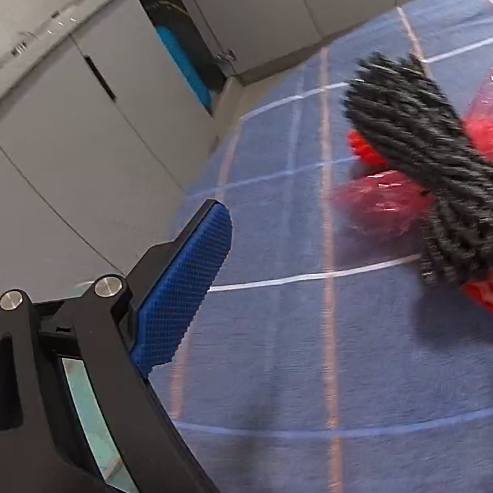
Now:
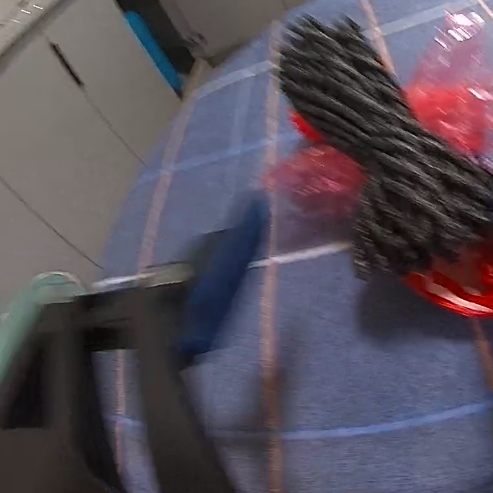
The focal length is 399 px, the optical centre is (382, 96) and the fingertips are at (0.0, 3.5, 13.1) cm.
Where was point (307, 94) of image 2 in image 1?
[375, 124]
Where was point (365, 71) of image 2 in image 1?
[429, 104]
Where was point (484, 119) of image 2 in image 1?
out of view
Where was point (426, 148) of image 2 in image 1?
[487, 174]
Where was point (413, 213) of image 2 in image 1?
[479, 231]
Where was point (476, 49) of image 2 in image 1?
out of view
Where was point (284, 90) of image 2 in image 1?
[350, 118]
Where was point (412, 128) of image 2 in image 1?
[473, 156]
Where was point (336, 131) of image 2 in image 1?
[405, 158]
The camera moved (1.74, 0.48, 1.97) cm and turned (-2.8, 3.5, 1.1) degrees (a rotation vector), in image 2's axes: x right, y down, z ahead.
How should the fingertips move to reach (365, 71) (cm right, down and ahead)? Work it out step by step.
Same point in image 1: (429, 104)
Lens distortion: small
Without the rotation = (429, 104) rotated by (2.8, -3.5, -1.1) degrees = (404, 84)
Parallax in x = 404 - 365 = 39 px
Pixels from centre = 404 - 382 = 22 px
Depth = (focal length × move right - pixels from centre × move ahead) / parallax = (399 × 1.74 - 22 × 1.97) / 39 = (694.26 - 43.34) / 39 = 650.92 / 39 = 16.7 cm
Right of the camera = (x - centre x) × depth / focal length = (365 - 382) × 16.7 / 399 = -0.7 cm
Down from the camera = (y - centre y) × depth / focal length = (71 - 96) × 16.7 / 399 = -1.0 cm
From the fingertips = (right, down, depth) - fingertips = (-0.7, -1.0, 16.7) - (0.0, 3.5, 13.1) = (-0.7, -4.5, 3.6) cm
Is that point where the fingertips would close? no
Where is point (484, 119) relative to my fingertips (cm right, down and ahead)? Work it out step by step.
Same point in image 1: out of view, so can't triangulate
Depth ≈ 16.4 cm
Right of the camera = (x - centre x) × depth / focal length = (484 - 382) × 16.4 / 399 = 4.2 cm
Down from the camera = (y - centre y) × depth / focal length = (119 - 96) × 16.4 / 399 = 0.9 cm
From the fingertips = (right, down, depth) - fingertips = (4.2, 0.9, 16.4) - (0.0, 3.5, 13.1) = (4.2, -2.6, 3.3) cm
Is that point where the fingertips would close? no
